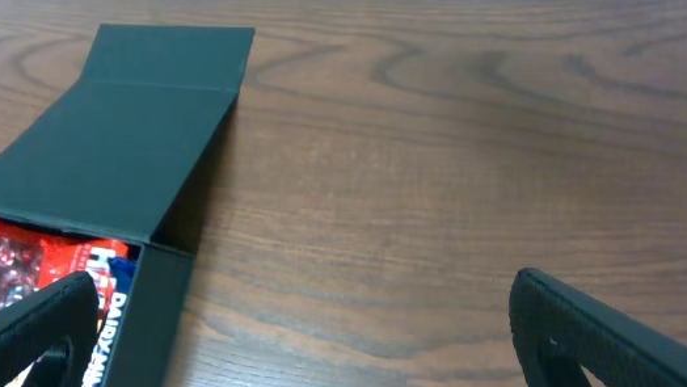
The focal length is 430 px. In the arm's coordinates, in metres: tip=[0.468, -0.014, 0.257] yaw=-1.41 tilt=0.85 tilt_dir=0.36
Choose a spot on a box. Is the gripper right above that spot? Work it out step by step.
Box: pixel (93, 177)
Going straight down, the gripper lands at: (373, 321)
Offset right in the picture ≈ -0.227 m
Offset up in the picture ≈ 0.112 m
Picture right, in the arm's axes = (cos(yaw), sin(yaw)) = (cos(-1.41), sin(-1.41)) = (0.160, -0.987)
Picture up, in the arm's axes = (-sin(yaw), cos(yaw)) = (0.987, 0.160)
Move = offset right * picture right + offset up * picture up = -0.227 * (0.160, -0.987) + 0.112 * (0.987, 0.160) = (0.074, 0.242) m
Goal = tip + move = (0.468, -0.014) + (0.074, 0.242) = (0.542, 0.228) m
Distance to move = sqrt(0.074^2 + 0.242^2) = 0.253 m
Lined up (within 0.02 m)? 0.253 >= 0.02, so no
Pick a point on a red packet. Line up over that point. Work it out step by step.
Red packet: pixel (20, 257)
Going straight down, the gripper lands at: (373, 321)
Offset right in the picture ≈ -0.290 m
Offset up in the picture ≈ 0.047 m
Picture right, in the arm's axes = (cos(yaw), sin(yaw)) = (cos(-1.41), sin(-1.41)) = (0.160, -0.987)
Picture up, in the arm's axes = (-sin(yaw), cos(yaw)) = (0.987, 0.160)
Move = offset right * picture right + offset up * picture up = -0.290 * (0.160, -0.987) + 0.047 * (0.987, 0.160) = (0.000, 0.294) m
Goal = tip + move = (0.468, -0.014) + (0.000, 0.294) = (0.468, 0.280) m
Distance to move = sqrt(0.000^2 + 0.294^2) = 0.294 m
Lined up to begin with (within 0.02 m)? 0.294 >= 0.02, so no
